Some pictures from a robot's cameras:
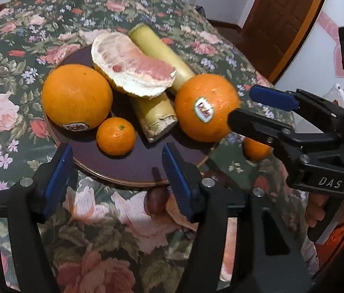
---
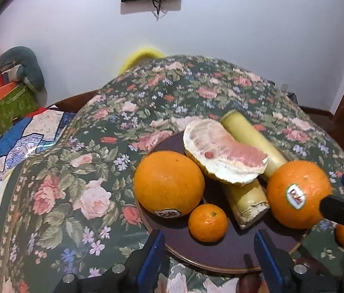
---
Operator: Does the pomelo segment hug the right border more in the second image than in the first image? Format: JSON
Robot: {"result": "yes"}
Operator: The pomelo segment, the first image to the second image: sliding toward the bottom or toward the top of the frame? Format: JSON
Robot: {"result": "toward the bottom"}
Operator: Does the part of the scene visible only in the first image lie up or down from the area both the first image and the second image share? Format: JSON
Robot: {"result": "down"}
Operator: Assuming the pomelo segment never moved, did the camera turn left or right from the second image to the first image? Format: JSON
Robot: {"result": "right"}
